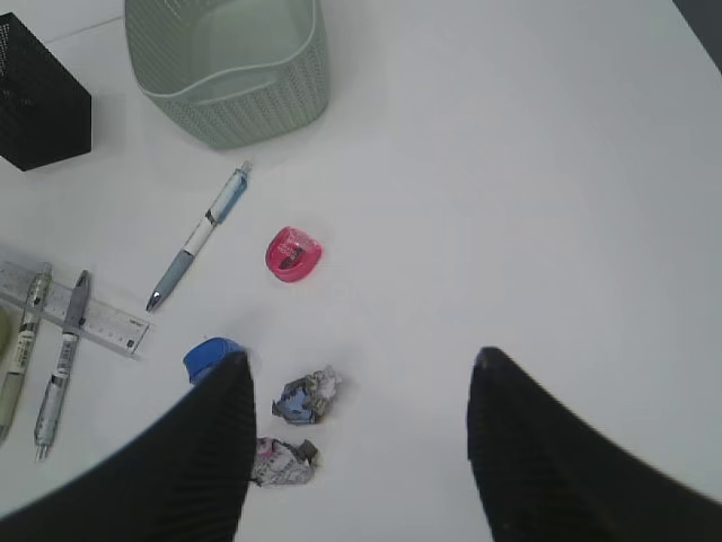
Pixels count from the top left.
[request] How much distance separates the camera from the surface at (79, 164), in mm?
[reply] Somewhere near 529 mm.
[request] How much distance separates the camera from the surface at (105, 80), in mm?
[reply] Somewhere near 568 mm.
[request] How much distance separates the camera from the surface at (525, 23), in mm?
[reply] Somewhere near 494 mm.
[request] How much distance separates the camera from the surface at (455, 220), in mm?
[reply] Somewhere near 433 mm.
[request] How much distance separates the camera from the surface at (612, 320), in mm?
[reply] Somewhere near 381 mm.
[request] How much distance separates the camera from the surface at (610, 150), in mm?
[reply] Somewhere near 430 mm.
